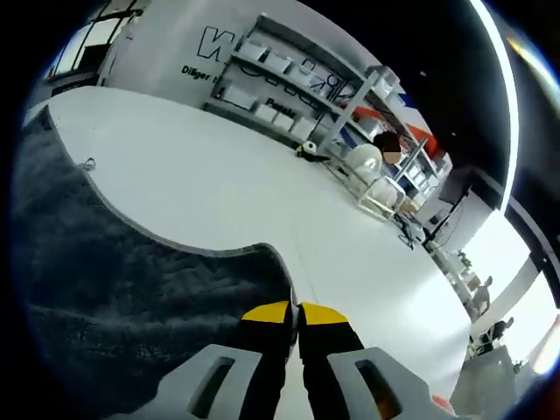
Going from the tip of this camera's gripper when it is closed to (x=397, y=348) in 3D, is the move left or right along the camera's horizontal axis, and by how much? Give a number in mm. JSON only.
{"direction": "right", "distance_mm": 166}

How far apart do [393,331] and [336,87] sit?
2.97m

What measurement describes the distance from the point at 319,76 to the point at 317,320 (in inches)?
115.08

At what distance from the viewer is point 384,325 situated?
0.24m

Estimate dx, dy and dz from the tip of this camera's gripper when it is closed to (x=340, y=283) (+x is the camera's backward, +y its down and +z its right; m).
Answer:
(-0.154, 0.051, 0.070)

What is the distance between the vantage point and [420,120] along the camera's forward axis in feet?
9.65

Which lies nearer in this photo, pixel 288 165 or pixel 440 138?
pixel 288 165

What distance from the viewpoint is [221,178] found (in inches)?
13.25

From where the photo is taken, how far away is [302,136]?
227.7cm

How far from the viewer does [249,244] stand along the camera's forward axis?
243mm

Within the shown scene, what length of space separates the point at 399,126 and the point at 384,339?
3.33 metres

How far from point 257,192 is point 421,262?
823 mm

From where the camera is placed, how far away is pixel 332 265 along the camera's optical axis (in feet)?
1.02

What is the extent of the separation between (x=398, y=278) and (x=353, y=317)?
0.28 meters

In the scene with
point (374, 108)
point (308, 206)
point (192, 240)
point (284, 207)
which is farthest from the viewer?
point (374, 108)

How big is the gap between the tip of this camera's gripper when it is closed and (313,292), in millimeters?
117

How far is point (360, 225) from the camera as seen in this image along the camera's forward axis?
0.57 meters

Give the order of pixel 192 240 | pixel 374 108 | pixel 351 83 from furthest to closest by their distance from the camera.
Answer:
pixel 374 108 > pixel 351 83 > pixel 192 240

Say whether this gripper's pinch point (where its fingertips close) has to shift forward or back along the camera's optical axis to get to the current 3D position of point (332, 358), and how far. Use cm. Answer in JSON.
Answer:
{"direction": "back", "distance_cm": 6.6}

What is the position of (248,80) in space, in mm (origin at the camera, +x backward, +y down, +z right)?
(-1901, -1828, -561)

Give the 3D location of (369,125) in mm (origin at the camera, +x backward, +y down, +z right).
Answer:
(-2275, -1357, 1149)

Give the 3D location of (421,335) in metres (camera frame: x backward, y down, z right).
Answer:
(-0.265, 0.257, 0.285)

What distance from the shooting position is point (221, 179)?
0.33 m

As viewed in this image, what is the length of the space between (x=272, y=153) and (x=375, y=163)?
1.665ft

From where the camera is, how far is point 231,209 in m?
0.28

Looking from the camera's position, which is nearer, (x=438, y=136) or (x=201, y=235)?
(x=201, y=235)

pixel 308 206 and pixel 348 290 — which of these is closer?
pixel 348 290
